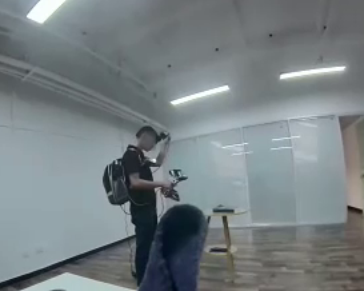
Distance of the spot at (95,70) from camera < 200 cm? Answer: No
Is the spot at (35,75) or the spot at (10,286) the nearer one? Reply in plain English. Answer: The spot at (10,286) is closest.
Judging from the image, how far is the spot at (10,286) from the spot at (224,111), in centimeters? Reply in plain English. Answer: Looks like 502 cm.
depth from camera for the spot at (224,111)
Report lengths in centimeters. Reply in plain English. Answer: Its depth is about 477 cm.
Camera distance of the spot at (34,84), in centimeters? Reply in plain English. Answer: The spot at (34,84) sits about 264 cm away.
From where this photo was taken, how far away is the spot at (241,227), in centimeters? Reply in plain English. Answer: Approximately 402 cm.
